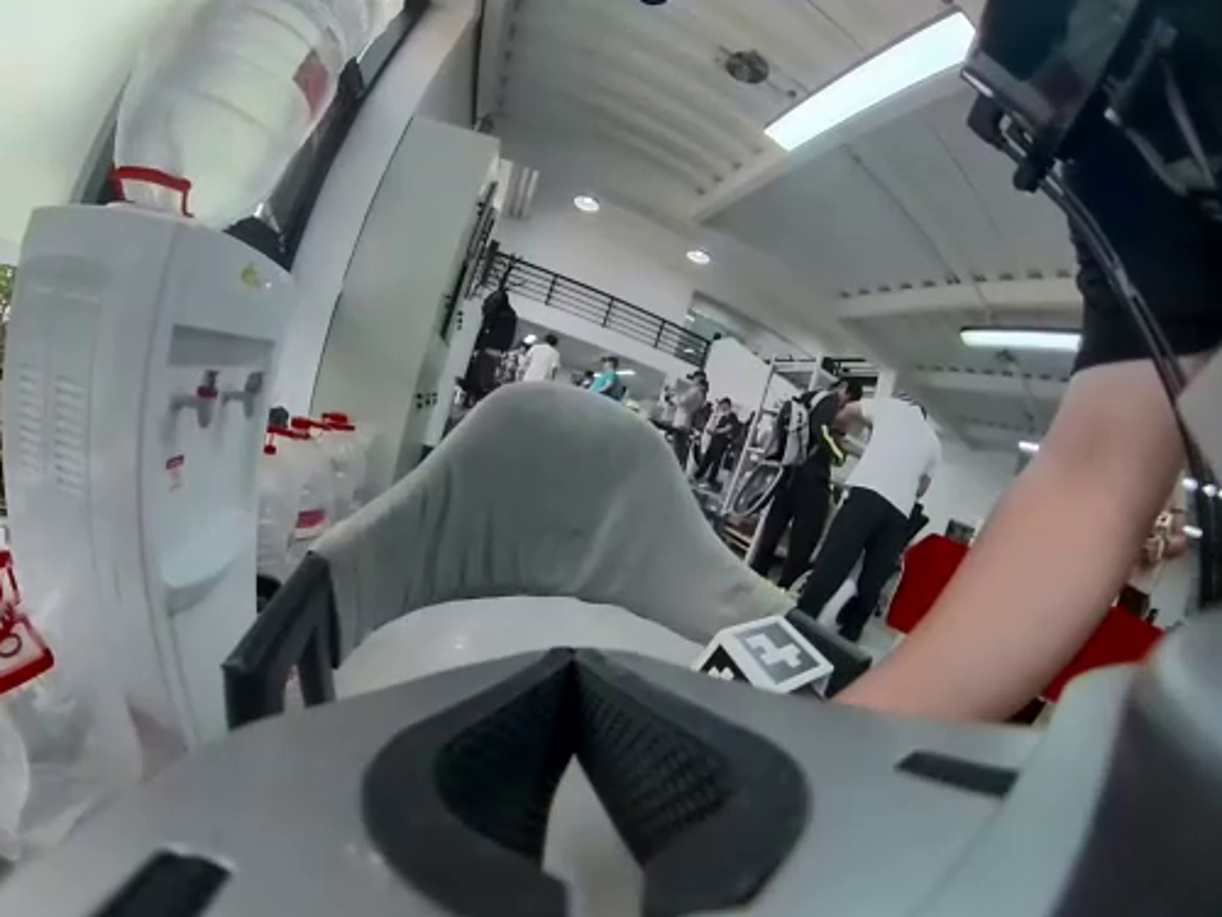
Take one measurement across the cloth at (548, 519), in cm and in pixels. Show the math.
Actual size ≈ 26.5 cm
Opposite edges: (542, 384), (552, 594)
Size in pixels = √((552 − 542)² + (594 − 384)²) = 210 px
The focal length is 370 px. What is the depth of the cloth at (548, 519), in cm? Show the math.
Distance = focal length × actual size ÷ size in pixels = 370 × 26.5 ÷ 210 = 46.7 cm
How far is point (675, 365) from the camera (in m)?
4.473
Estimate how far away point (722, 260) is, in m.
2.903
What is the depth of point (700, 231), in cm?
277.2
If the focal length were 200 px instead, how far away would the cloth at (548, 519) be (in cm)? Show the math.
Distance = focal length × actual size ÷ size in pixels = 200 × 26.5 ÷ 210 = 25.2 cm
